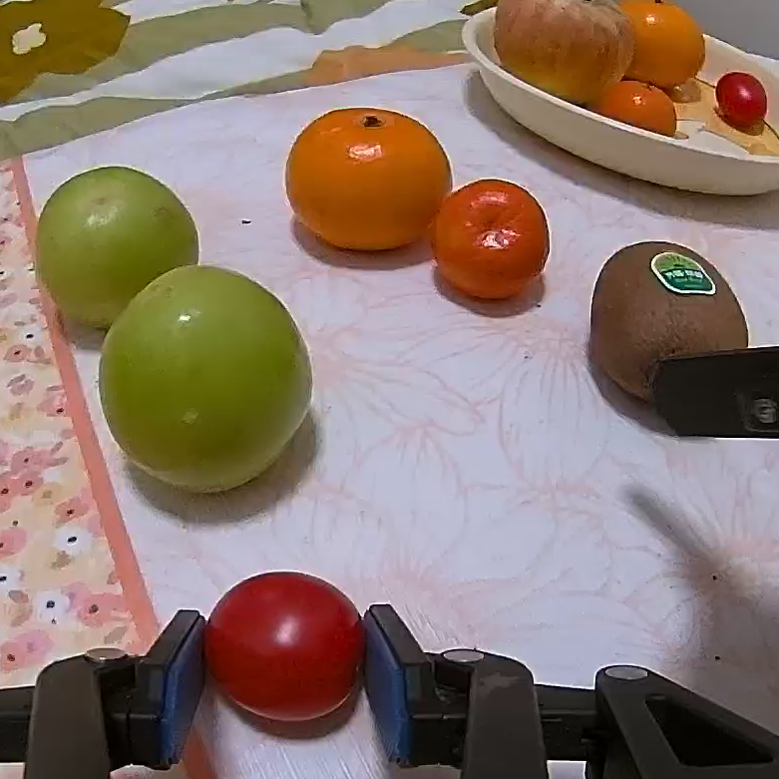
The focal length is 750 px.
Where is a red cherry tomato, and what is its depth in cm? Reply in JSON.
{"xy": [284, 645], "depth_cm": 13.6}
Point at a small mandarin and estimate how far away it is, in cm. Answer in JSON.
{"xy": [491, 238], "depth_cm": 22.0}
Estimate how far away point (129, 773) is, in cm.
15.0
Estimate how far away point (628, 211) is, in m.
0.274
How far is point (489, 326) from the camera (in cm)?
23.2
